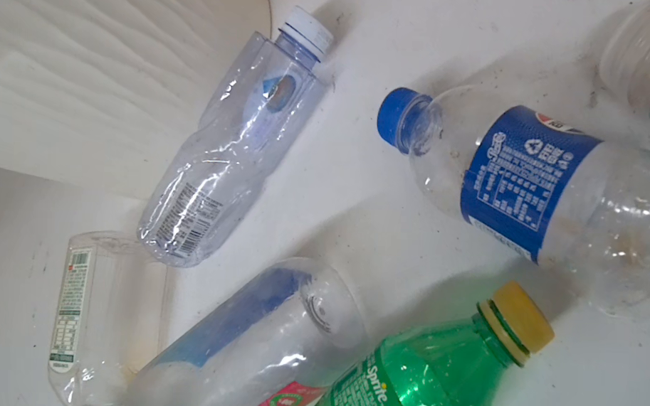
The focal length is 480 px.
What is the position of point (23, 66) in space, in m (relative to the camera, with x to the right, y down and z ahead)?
(-0.154, -0.066, 0.277)

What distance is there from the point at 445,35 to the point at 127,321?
0.940ft

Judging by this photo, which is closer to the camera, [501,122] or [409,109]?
[501,122]

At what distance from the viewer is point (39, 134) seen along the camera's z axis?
30.8 cm

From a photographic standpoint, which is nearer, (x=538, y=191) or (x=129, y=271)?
(x=538, y=191)

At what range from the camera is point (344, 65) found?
13.41 inches

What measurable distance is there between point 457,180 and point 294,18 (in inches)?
6.55

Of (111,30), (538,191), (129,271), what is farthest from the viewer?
(129,271)

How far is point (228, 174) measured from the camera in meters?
0.326

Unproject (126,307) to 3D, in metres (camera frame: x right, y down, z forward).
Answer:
(-0.138, 0.070, 0.361)

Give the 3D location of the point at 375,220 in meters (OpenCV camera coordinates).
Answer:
(0.033, 0.010, 0.292)

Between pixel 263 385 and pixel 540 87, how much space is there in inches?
8.13

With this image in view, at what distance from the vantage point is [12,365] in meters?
0.501

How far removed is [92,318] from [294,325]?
0.171 m

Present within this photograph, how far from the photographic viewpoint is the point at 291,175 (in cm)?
34.3

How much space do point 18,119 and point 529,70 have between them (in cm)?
28.8

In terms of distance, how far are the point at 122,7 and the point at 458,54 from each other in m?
0.198

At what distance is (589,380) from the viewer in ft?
0.663

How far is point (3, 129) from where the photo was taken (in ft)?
0.974

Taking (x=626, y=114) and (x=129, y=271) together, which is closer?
(x=626, y=114)

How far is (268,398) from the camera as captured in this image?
0.242 m

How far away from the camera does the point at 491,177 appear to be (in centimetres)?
19.5

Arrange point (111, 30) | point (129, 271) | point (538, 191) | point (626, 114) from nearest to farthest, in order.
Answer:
point (538, 191), point (626, 114), point (111, 30), point (129, 271)
